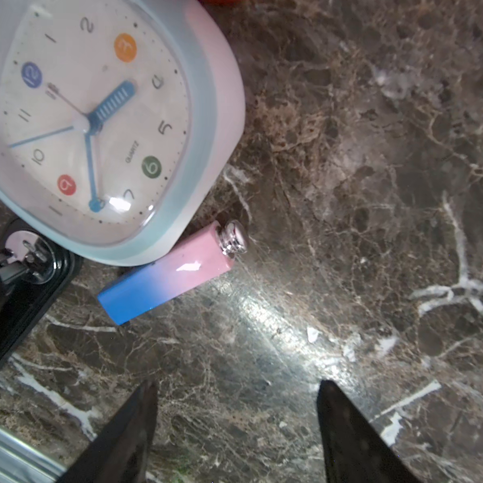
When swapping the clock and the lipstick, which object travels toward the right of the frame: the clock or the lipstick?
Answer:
the clock
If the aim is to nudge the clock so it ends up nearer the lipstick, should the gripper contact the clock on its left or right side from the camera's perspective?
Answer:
left
